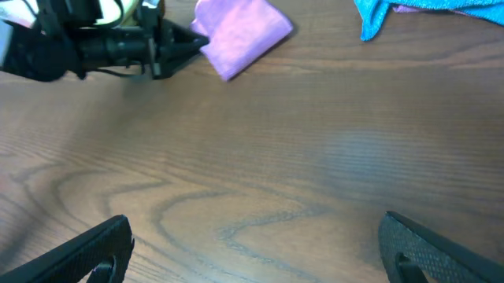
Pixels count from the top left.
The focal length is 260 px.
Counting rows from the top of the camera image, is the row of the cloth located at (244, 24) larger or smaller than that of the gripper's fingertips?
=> smaller
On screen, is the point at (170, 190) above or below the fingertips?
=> above
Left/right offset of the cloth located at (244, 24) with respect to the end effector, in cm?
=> 1.0 to the left
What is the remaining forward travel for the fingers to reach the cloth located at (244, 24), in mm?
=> 353
